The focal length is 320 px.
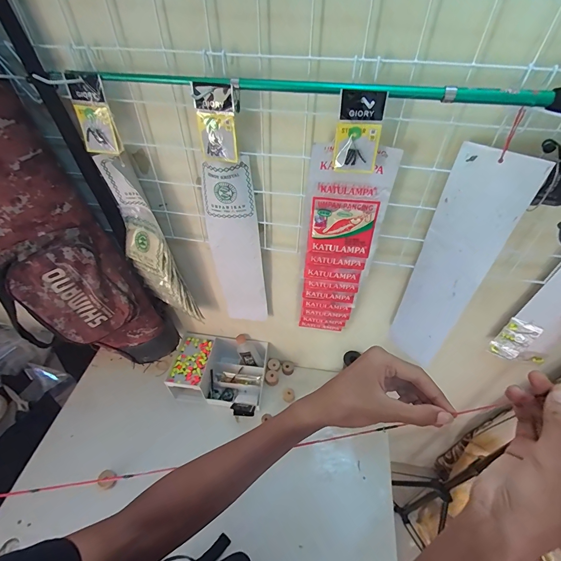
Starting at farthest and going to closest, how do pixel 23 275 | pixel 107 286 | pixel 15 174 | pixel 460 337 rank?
pixel 460 337 → pixel 107 286 → pixel 23 275 → pixel 15 174

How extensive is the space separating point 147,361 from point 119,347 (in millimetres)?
81

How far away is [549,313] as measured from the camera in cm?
54.2

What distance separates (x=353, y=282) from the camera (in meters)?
0.57

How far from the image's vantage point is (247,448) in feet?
1.09

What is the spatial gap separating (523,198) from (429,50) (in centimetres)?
20.6

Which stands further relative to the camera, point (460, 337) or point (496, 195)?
point (460, 337)

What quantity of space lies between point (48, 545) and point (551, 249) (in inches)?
28.34

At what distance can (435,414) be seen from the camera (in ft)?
0.99

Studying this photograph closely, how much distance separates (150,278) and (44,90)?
322 mm

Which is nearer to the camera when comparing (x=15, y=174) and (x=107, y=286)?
(x=15, y=174)

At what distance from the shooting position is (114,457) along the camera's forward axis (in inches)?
29.18

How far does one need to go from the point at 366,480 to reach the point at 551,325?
0.48 meters

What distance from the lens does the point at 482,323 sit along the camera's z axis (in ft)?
2.14

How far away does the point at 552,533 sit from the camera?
228mm

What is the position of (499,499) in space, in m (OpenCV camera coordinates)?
(0.175, 0.175, 0.252)

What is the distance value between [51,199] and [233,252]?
0.28 m

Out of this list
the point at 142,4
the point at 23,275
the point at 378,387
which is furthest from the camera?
the point at 23,275

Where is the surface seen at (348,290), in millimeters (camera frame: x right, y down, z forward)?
(127, 19, 591)

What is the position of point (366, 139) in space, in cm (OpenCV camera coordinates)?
(10.5, -17.2, 38.6)

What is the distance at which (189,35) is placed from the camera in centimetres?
38.1

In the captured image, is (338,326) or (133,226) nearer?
(133,226)

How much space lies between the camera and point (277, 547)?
62.4 cm
